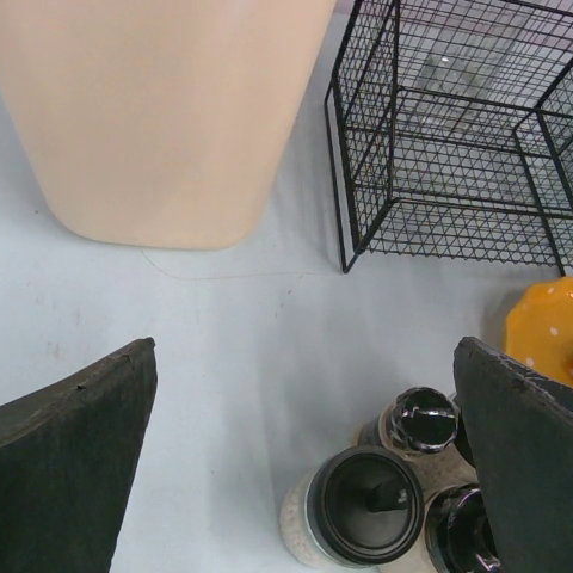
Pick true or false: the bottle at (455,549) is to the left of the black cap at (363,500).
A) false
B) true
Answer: A)
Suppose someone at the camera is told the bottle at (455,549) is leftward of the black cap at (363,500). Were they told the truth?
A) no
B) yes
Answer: A)
